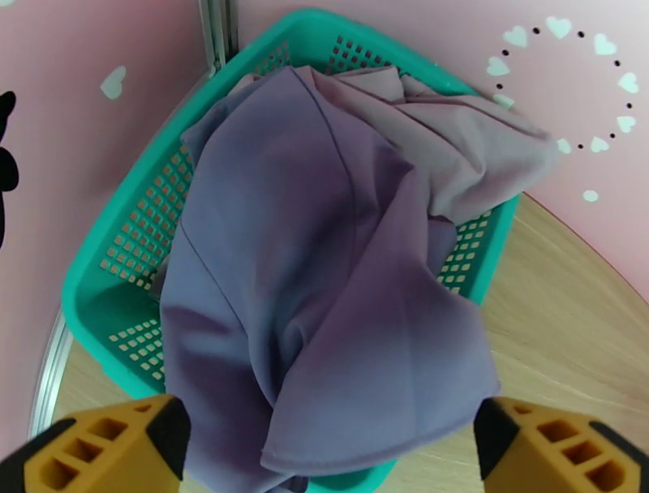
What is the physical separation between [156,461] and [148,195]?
8.00 inches

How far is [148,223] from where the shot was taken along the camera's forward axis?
237mm

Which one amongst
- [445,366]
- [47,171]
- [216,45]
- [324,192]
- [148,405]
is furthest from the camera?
[216,45]

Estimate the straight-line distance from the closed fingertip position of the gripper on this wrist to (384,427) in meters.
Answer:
0.050

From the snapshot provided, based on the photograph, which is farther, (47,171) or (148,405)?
(47,171)

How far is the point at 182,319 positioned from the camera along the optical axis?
0.206 m

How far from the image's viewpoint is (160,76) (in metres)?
0.302

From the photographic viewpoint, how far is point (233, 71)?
0.236m

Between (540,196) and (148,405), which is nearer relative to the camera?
(148,405)

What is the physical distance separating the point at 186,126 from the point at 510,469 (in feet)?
0.865

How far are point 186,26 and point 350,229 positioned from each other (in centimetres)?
30.7

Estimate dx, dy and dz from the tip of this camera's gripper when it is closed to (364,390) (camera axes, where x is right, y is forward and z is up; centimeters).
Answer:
(1.3, 4.1, -0.8)

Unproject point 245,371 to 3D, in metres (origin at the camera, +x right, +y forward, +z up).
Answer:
(-0.053, 0.206, -0.076)

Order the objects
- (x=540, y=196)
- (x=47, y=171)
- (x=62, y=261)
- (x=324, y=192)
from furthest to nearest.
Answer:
1. (x=540, y=196)
2. (x=62, y=261)
3. (x=47, y=171)
4. (x=324, y=192)

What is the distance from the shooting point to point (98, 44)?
192 mm

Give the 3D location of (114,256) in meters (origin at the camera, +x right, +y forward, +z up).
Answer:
(-0.157, 0.214, -0.002)

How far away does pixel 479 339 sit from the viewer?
13.9cm

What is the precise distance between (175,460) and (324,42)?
34.2 cm

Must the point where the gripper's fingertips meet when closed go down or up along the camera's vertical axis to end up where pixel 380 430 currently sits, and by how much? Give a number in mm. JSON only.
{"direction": "down", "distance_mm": 26}

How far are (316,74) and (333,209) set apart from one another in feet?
0.455

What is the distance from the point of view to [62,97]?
0.189m

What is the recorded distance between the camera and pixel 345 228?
0.190 meters

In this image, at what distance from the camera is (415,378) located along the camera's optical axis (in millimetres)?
132

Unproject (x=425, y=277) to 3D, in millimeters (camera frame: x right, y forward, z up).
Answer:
(42, 143, -10)

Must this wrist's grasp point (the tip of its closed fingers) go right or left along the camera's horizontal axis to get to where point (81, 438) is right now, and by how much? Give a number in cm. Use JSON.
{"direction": "left", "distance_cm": 6.3}

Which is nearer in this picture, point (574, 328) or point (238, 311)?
point (238, 311)

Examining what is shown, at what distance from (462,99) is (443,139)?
44 millimetres
